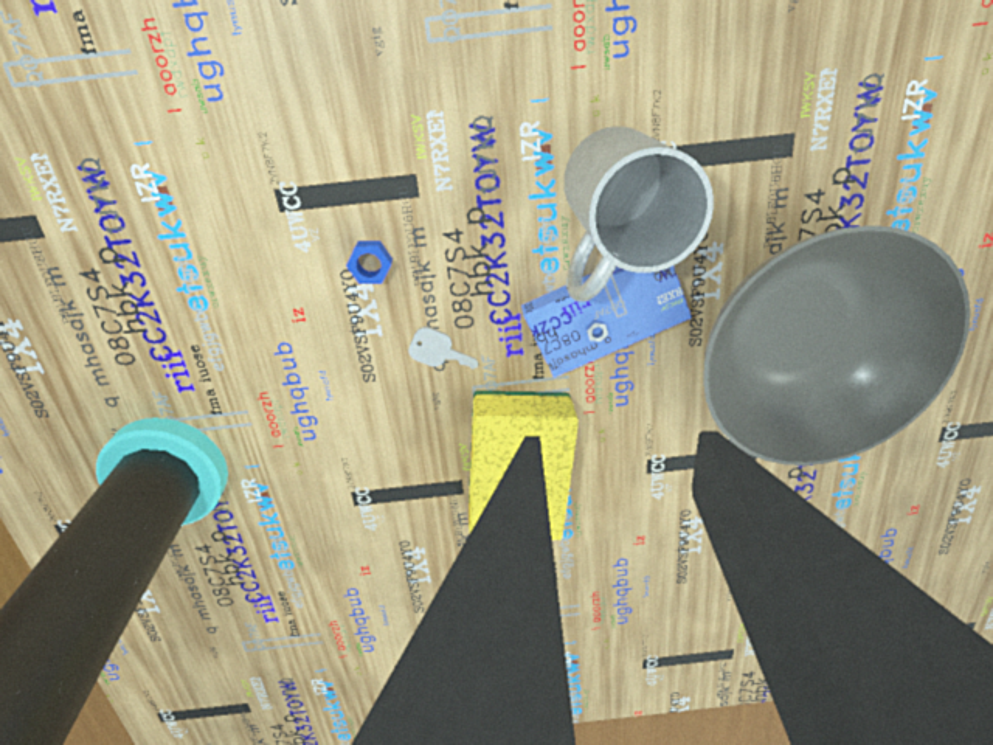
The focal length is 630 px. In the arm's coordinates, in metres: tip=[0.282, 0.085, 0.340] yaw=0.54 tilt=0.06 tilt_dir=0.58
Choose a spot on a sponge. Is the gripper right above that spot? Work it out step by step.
Sponge: pixel (506, 432)
Spot straight below the gripper: (501, 157)
Offset right in the picture ≈ -0.004 m
Offset up in the picture ≈ -0.181 m
Picture right, in the arm's axes = (cos(yaw), sin(yaw)) = (cos(0.54), sin(0.54)) = (0.858, 0.514)
Picture up, in the arm's axes = (-sin(yaw), cos(yaw)) = (-0.514, 0.858)
Move = offset right × picture right + offset up × picture up = -0.004 × (0.858, 0.514) + (-0.181) × (-0.514, 0.858) = (0.090, -0.157) m
Target = tip + move = (0.282, 0.085) + (0.090, -0.157) = (0.372, -0.072) m
Distance to move = √(0.090² + (-0.157)²) = 0.181 m
Lined up (within 0.02 m)? 0.181 ≥ 0.02, so no
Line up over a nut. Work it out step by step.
Nut: pixel (363, 273)
Spot straight below the gripper: (501, 157)
Offset right in the picture ≈ -0.094 m
Offset up in the picture ≈ -0.069 m
Picture right, in the arm's axes = (cos(yaw), sin(yaw)) = (cos(0.54), sin(0.54)) = (0.858, 0.514)
Picture up, in the arm's axes = (-sin(yaw), cos(yaw)) = (-0.514, 0.858)
Move = offset right × picture right + offset up × picture up = -0.094 × (0.858, 0.514) + (-0.069) × (-0.514, 0.858) = (-0.045, -0.108) m
Target = tip + move = (0.282, 0.085) + (-0.045, -0.108) = (0.237, -0.023) m
Distance to move = √((-0.045)² + (-0.108)²) = 0.117 m
Already lined up (within 0.02 m)? 0.117 ≥ 0.02, so no
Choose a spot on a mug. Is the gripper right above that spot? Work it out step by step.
Mug: pixel (633, 205)
Spot straight below the gripper: (501, 157)
Offset right in the picture ≈ 0.085 m
Offset up in the picture ≈ -0.033 m
Picture right, in the arm's axes = (cos(yaw), sin(yaw)) = (cos(0.54), sin(0.54)) = (0.858, 0.514)
Picture up, in the arm's axes = (-sin(yaw), cos(yaw)) = (-0.514, 0.858)
Move = offset right × picture right + offset up × picture up = 0.085 × (0.858, 0.514) + (-0.033) × (-0.514, 0.858) = (0.090, 0.015) m
Target = tip + move = (0.282, 0.085) + (0.090, 0.015) = (0.372, 0.100) m
Distance to move = √(0.090² + 0.015²) = 0.091 m
Lined up (within 0.02 m)? 0.091 ≥ 0.02, so no
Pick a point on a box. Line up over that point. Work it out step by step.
Box: pixel (616, 306)
Spot straight below the gripper: (501, 157)
Offset right in the picture ≈ 0.075 m
Offset up in the picture ≈ -0.096 m
Picture right, in the arm's axes = (cos(yaw), sin(yaw)) = (cos(0.54), sin(0.54)) = (0.858, 0.514)
Picture up, in the arm's axes = (-sin(yaw), cos(yaw)) = (-0.514, 0.858)
Move = offset right × picture right + offset up × picture up = 0.075 × (0.858, 0.514) + (-0.096) × (-0.514, 0.858) = (0.114, -0.044) m
Target = tip + move = (0.282, 0.085) + (0.114, -0.044) = (0.396, 0.041) m
Distance to move = √(0.114² + (-0.044)²) = 0.122 m
Already lined up (within 0.02 m)? 0.122 ≥ 0.02, so no
